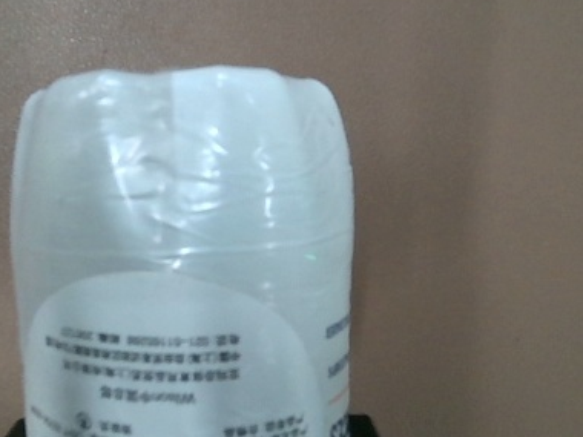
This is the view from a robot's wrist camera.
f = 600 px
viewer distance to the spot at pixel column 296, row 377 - 10.8 centimetres.
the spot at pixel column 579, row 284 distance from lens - 19.1 centimetres.
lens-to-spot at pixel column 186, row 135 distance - 10.2 centimetres.
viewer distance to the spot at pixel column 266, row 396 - 10.5 centimetres.
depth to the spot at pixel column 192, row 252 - 10.0 centimetres.
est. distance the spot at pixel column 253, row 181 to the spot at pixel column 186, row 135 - 1.4 centimetres.
